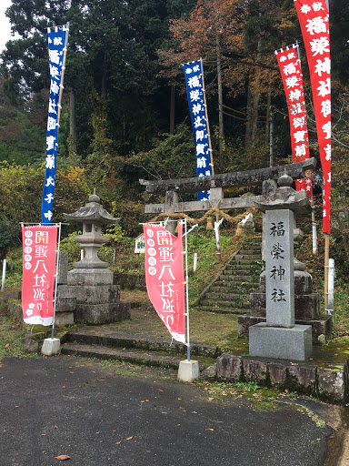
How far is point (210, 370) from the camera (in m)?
5.203
